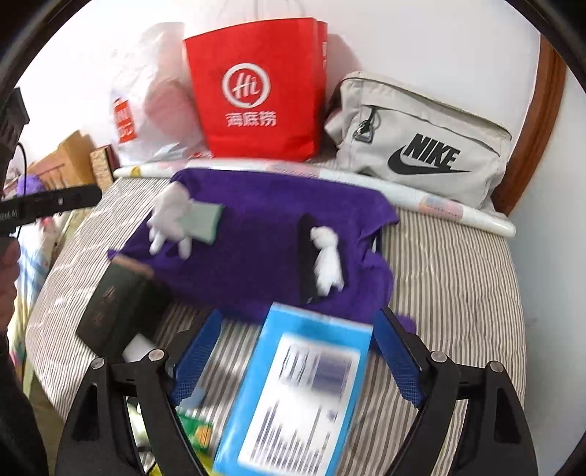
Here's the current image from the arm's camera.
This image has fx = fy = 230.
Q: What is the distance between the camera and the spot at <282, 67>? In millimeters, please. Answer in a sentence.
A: The distance from the camera to the spot at <282, 67> is 263 mm.
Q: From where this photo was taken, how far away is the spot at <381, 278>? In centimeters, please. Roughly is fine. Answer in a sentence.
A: Measured from the camera, the spot at <381, 278> is 22 cm away.
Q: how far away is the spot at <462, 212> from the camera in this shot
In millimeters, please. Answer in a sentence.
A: The range from the camera to the spot at <462, 212> is 296 mm.
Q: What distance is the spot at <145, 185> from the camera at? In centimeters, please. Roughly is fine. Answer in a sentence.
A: From where the picture was taken, the spot at <145, 185> is about 40 cm away.
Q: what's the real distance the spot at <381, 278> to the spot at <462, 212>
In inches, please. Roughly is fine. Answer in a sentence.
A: The estimated distance from the spot at <462, 212> to the spot at <381, 278> is 9 in.
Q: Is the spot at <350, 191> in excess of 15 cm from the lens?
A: Yes.
